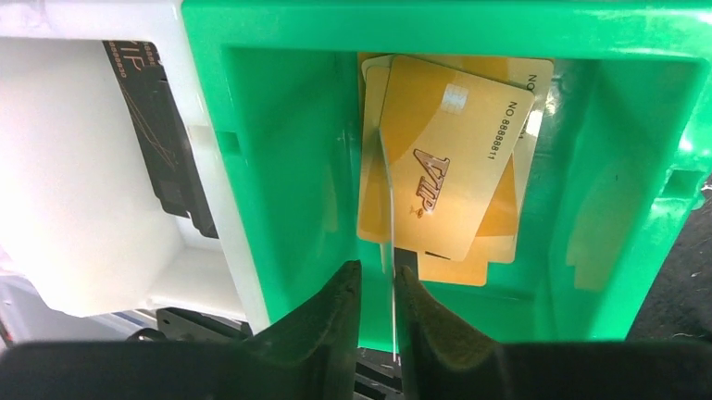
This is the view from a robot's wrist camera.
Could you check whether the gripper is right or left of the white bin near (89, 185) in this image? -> right
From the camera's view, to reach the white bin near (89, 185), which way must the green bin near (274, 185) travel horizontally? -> left
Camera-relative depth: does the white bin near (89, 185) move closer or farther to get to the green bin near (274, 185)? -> closer
